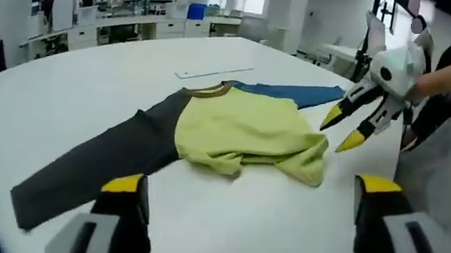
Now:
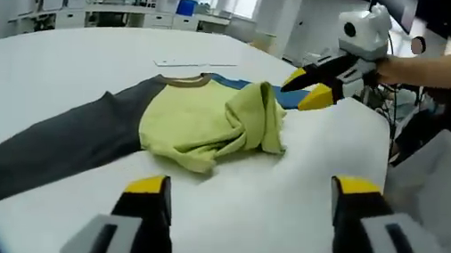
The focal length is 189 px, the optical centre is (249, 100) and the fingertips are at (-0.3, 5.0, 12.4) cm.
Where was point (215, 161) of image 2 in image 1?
[243, 164]
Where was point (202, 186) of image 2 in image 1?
[232, 187]
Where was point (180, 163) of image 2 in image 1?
[213, 168]
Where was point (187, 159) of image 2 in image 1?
[219, 163]
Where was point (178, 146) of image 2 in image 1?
[210, 152]
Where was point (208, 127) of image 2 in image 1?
[234, 133]
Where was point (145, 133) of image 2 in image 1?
[181, 143]
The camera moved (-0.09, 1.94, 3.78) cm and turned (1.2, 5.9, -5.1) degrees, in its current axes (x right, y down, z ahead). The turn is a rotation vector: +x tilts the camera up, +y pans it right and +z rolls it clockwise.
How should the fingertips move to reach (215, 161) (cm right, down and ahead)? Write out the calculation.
In image 1: (243, 164)
Lens distortion: small
Without the rotation = (243, 164) rotated by (-1.2, -5.9, 5.1) degrees = (217, 167)
Parallax in y = 167 - 161 = 6 px, too small to triangulate
Depth ≈ 22.1 cm
Right of the camera ≈ -4.2 cm
Down from the camera ≈ 7.6 cm
From the fingertips = (right, down, depth) - fingertips = (-4.2, 7.6, 22.1) - (-0.3, 5.0, 12.4) = (-3.9, 2.6, 9.7) cm
Between the fingers? no
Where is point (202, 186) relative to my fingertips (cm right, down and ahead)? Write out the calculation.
In image 1: (232, 187)
Lens distortion: too large to triangulate
Depth ≈ 19.3 cm
Right of the camera ≈ -5.3 cm
Down from the camera ≈ 9.8 cm
From the fingertips = (right, down, depth) - fingertips = (-5.3, 9.8, 19.3) - (-0.3, 5.0, 12.4) = (-5.0, 4.8, 6.9) cm
Between the fingers? no
